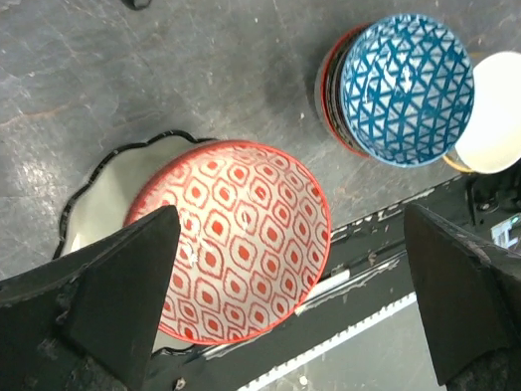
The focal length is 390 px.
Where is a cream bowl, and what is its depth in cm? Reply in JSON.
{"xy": [503, 112], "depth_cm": 37.6}
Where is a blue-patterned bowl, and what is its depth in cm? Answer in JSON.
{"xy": [407, 90], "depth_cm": 34.6}
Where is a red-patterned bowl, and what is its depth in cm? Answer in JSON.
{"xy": [235, 239], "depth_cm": 26.1}
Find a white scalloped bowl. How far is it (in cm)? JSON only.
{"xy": [110, 189], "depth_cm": 20.7}
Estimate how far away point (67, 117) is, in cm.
29.3
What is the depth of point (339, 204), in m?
0.41
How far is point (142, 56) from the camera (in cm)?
31.0
